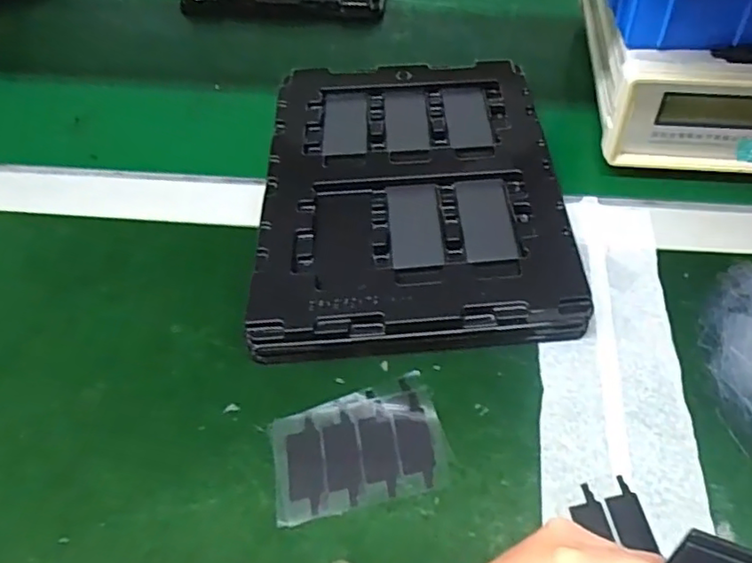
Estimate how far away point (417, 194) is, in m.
0.448
